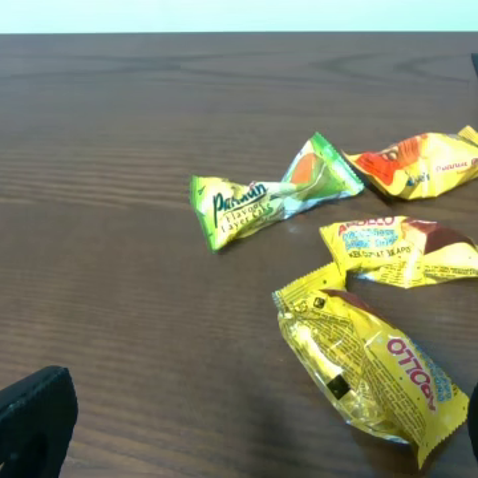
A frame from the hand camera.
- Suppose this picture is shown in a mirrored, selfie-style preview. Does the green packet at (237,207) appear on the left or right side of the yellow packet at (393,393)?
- Right.
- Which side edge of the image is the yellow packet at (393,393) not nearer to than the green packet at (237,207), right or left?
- Left.
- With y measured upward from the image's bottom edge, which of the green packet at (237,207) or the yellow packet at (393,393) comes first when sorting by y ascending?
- The yellow packet.
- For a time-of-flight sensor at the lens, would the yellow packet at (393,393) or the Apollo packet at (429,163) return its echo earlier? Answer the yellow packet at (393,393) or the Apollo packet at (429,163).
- The yellow packet.
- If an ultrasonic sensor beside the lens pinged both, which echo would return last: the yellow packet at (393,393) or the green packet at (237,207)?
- The green packet.
